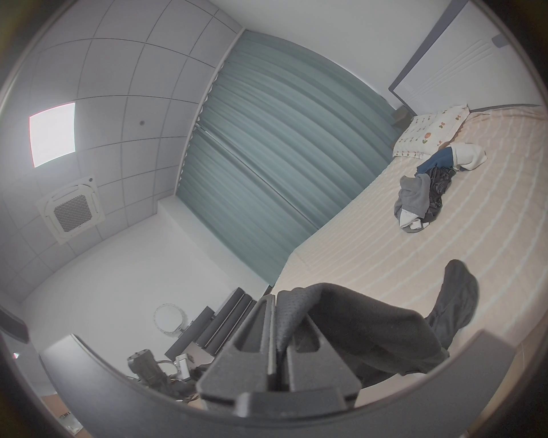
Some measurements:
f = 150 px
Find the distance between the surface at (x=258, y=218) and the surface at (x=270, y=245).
50.3 cm
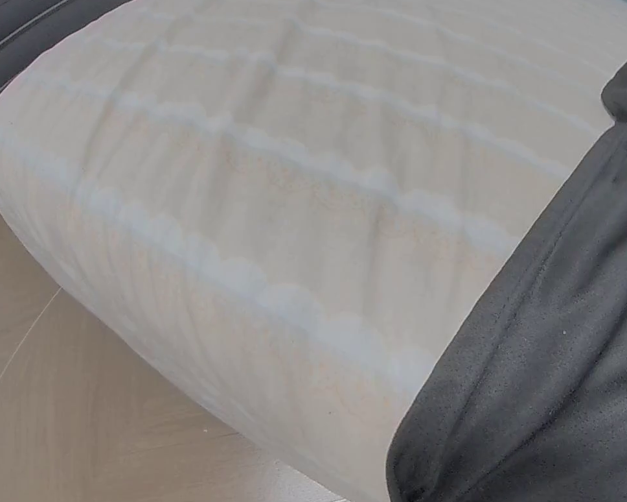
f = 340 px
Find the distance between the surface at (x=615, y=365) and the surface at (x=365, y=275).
11.4 cm
